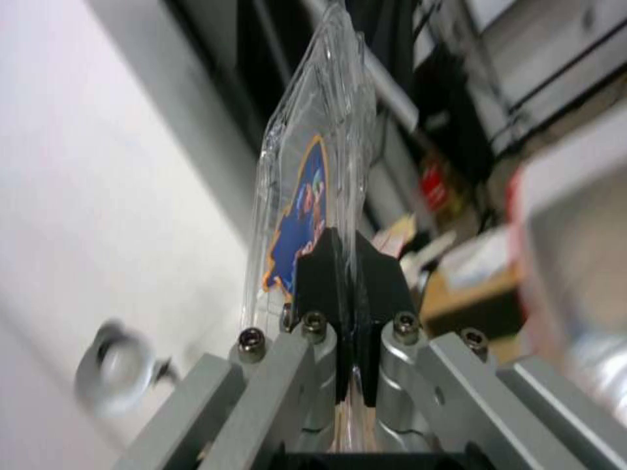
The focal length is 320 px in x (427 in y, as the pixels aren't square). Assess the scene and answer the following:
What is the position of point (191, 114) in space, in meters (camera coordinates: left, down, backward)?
(0.295, -0.226, -0.756)

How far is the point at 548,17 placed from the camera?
197.0 cm

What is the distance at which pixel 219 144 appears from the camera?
80.4 cm

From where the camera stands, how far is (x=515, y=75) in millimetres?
2126

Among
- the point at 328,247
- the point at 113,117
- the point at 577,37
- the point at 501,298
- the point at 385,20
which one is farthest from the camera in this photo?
the point at 577,37

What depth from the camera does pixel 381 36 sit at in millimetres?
1011

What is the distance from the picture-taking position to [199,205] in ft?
2.380

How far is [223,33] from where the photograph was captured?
0.792 m

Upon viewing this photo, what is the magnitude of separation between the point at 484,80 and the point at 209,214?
7.086 feet

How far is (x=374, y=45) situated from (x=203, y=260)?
2.412 ft

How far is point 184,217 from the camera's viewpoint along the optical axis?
0.744m

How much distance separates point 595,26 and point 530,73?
37.1cm

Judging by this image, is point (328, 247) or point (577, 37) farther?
point (577, 37)

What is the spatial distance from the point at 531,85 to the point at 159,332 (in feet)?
8.242

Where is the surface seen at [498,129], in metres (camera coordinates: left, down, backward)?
(-1.346, -0.596, -2.253)

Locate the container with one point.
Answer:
[313,189]

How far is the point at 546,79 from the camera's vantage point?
6.898 feet

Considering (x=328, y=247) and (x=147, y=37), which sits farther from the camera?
(x=147, y=37)
